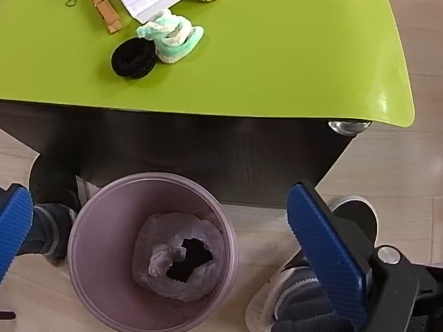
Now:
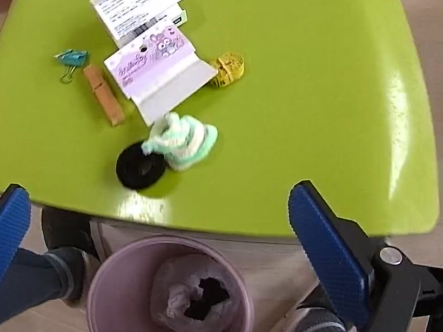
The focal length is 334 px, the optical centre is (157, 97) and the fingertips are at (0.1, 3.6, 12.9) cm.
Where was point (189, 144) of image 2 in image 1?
[178, 34]
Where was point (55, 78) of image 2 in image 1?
[61, 2]
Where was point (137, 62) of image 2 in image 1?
out of view
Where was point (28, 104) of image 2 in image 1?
[33, 24]
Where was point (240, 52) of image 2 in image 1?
out of view
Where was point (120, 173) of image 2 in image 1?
[115, 63]
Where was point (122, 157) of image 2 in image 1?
[117, 51]
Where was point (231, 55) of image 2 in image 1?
out of view
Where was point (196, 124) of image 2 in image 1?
[185, 21]
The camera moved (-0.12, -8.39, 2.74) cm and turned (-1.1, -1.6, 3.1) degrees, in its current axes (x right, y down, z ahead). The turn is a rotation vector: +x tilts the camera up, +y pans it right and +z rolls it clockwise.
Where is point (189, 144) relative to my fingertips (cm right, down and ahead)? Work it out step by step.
Same point in image 1: (178, 34)
Lens distortion: small
Without the rotation = (178, 34) rotated by (1.1, 1.6, -3.1) degrees = (184, 26)
Shift in y = 26 - 144 = -118 px
Pixels from centre = 26 - 97 = -71 px
Depth = (focal length × move down - pixels from centre × move ahead) / shift = (334 × (-8.39) - (-71) × 2.74) / (-118) = (-2802.26 - (-194.54)) / (-118) = -2607.72 / (-118) = 22.1 cm
Right of the camera = (x - centre x) × depth / focal length = (189 - 157) × 22.1 / 334 = 2.1 cm
Down from the camera = (y - centre y) × depth / focal length = (144 - 97) × 22.1 / 334 = 3.1 cm
From the fingertips = (right, down, depth) - fingertips = (2.1, 3.1, 22.1) - (0.1, 3.6, 12.9) = (2.0, -0.5, 9.2) cm
Between the fingers? no
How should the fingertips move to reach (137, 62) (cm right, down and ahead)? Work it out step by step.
Same point in image 1: out of view, so can't triangulate
Depth by eye ≈ 25.8 cm
Right of the camera = (x - centre x) × depth / focal length = (137 - 157) × 25.8 / 334 = -1.5 cm
Down from the camera = (y - centre y) × depth / focal length = (62 - 97) × 25.8 / 334 = -2.7 cm
From the fingertips = (right, down, depth) - fingertips = (-1.5, -2.7, 25.8) - (0.1, 3.6, 12.9) = (-1.6, -6.3, 12.9) cm
Between the fingers? no
